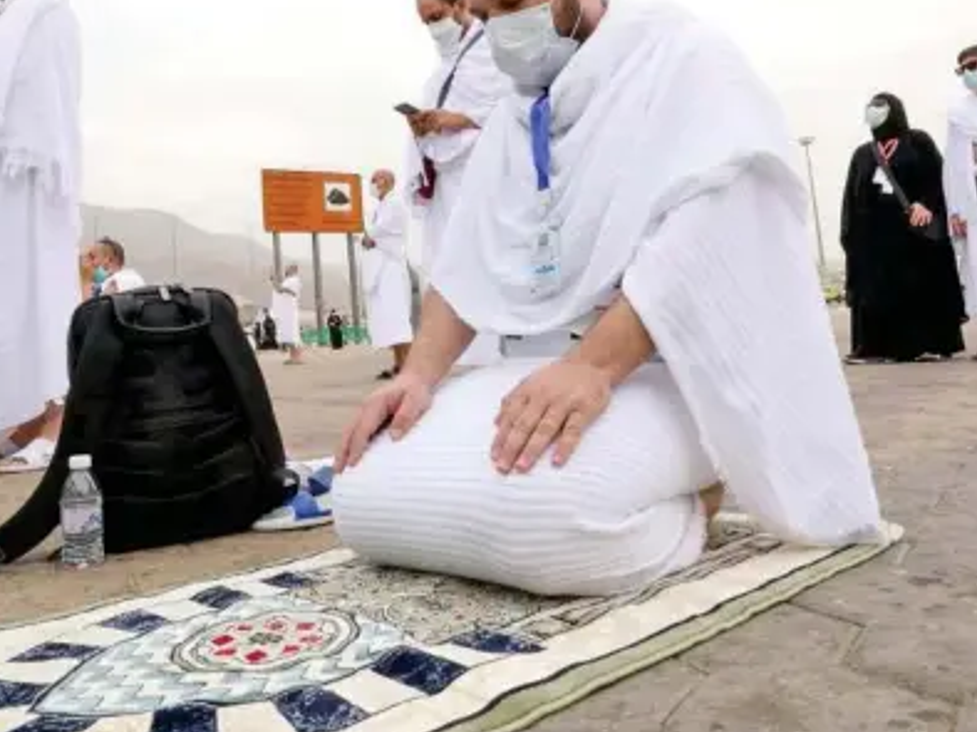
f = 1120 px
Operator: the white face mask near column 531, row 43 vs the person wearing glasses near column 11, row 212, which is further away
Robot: person wearing glasses
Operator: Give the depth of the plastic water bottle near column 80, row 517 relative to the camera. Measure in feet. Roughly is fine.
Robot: 7
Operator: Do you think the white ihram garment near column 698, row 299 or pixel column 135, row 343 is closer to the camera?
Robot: white ihram garment near column 698, row 299
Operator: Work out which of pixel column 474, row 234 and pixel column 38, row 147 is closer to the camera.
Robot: pixel column 474, row 234
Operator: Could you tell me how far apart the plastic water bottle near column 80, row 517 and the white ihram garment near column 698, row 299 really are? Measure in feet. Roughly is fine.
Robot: 4
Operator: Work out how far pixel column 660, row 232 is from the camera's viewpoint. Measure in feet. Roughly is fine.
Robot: 6
